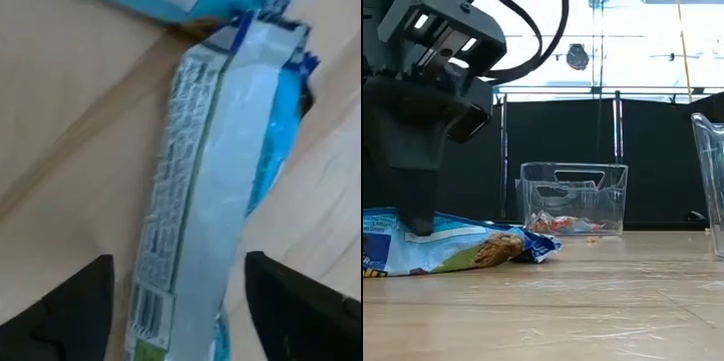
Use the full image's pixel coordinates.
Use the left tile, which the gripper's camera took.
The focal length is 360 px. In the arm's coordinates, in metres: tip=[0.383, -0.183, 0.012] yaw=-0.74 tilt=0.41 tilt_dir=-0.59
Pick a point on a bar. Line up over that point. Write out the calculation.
Bar: pixel (213, 209)
Where the gripper would land: (176, 264)
Gap right in the image ≈ 0.004 m
Gap up in the image ≈ 0.021 m
Image right, in the arm's axes = (cos(yaw), sin(yaw)) = (cos(-0.74), sin(-0.74)) = (0.738, -0.674)
Image up, in the arm's axes = (-sin(yaw), cos(yaw)) = (0.674, 0.738)
Move = gap right * image right + gap up * image up = 0.004 * (0.738, -0.674) + 0.021 * (0.674, 0.738) = (0.017, 0.013) m
New position = tip + move = (0.383, -0.183) + (0.017, 0.013) = (0.400, -0.170) m
Distance to move = sqrt(0.017^2 + 0.013^2) = 0.021 m
Lined up before the move (within 0.02 m)? 0.021 >= 0.02, so no
